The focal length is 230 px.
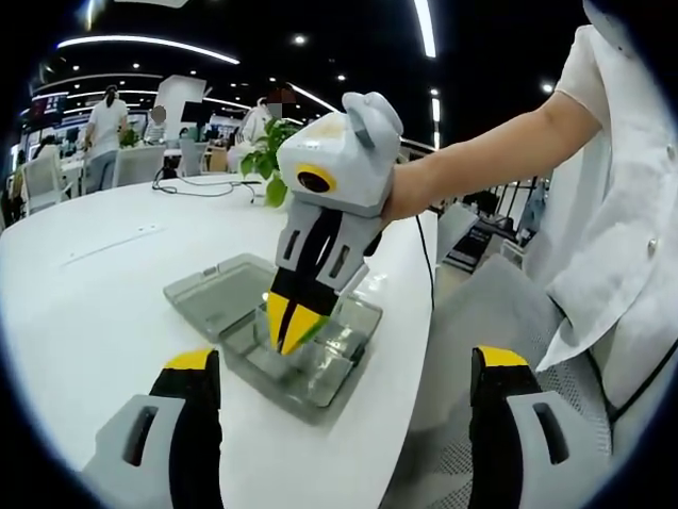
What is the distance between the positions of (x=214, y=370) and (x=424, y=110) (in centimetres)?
514.8

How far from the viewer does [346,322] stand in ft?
0.954

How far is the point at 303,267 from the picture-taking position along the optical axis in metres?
0.178

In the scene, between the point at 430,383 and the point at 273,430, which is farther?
the point at 430,383

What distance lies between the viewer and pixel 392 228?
843 millimetres

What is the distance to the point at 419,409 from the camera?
20.3 centimetres

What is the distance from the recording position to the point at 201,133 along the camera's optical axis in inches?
112.13

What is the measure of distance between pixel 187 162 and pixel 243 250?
1.619 meters

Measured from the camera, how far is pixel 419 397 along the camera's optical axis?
22.1 centimetres

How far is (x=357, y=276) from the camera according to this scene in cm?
16.3

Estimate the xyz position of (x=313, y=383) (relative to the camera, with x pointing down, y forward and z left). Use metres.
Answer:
(0.131, 0.200, 0.026)

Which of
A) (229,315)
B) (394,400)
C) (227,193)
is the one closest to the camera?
(394,400)

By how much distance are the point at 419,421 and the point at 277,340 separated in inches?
7.25

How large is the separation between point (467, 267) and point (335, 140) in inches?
126.50

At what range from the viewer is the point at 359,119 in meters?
0.123

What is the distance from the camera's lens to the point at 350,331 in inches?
11.25

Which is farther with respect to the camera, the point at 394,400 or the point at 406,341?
the point at 406,341

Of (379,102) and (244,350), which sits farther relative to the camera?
(244,350)

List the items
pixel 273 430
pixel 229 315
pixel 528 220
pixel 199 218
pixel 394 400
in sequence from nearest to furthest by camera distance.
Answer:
pixel 273 430 < pixel 394 400 < pixel 229 315 < pixel 199 218 < pixel 528 220

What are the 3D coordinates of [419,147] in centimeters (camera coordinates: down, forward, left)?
(-259.4, 475.4, -195.0)

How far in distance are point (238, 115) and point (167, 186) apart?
15.348 ft

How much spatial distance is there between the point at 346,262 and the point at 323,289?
0.085ft

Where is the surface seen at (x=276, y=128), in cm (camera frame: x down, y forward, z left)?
(-40.8, 62.6, 20.5)
